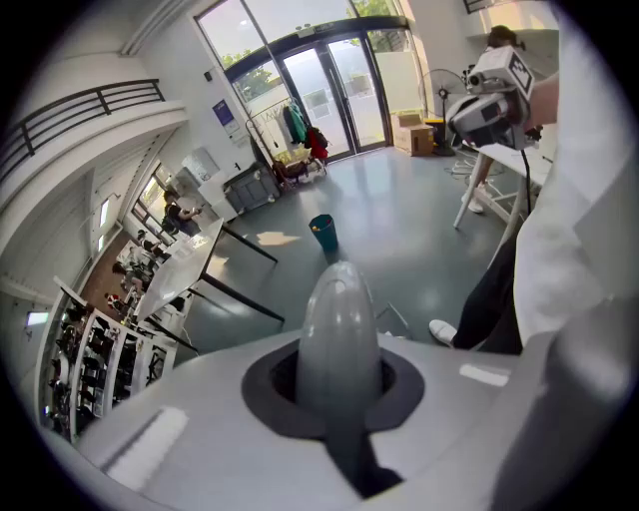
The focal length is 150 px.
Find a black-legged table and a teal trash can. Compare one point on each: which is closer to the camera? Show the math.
Black-legged table: pixel (191, 263), depth ≈ 69.4 cm
Teal trash can: pixel (322, 231), depth ≈ 117.2 cm
Compare the depths: 69.4 < 117.2
Answer: black-legged table
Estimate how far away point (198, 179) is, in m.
2.33
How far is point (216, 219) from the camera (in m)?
2.97
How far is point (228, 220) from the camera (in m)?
2.95
